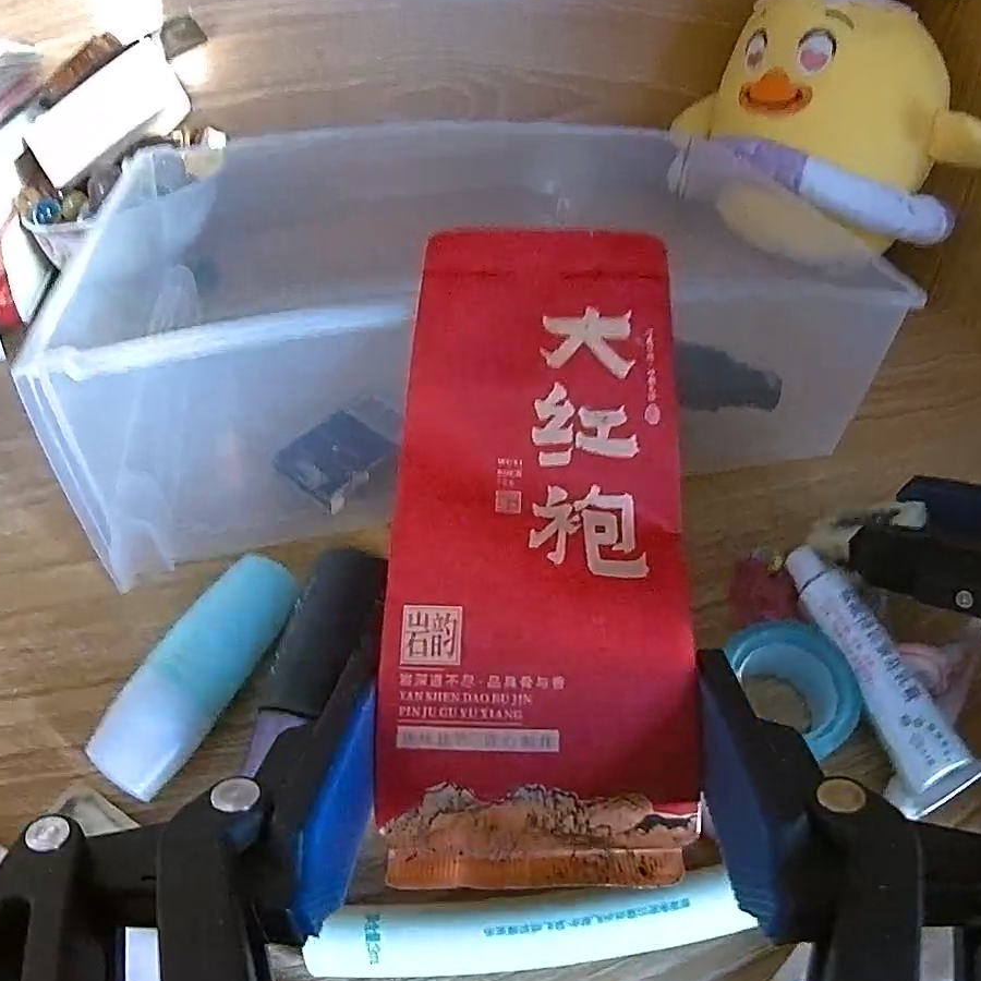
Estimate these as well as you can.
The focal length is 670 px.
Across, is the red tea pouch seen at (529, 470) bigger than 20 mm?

Yes

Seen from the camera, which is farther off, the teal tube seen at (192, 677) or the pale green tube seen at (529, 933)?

That would be the teal tube.

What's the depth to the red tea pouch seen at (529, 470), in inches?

About 4.8 in.

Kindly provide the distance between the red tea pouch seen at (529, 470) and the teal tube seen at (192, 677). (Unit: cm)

My estimate is 9.3 cm.

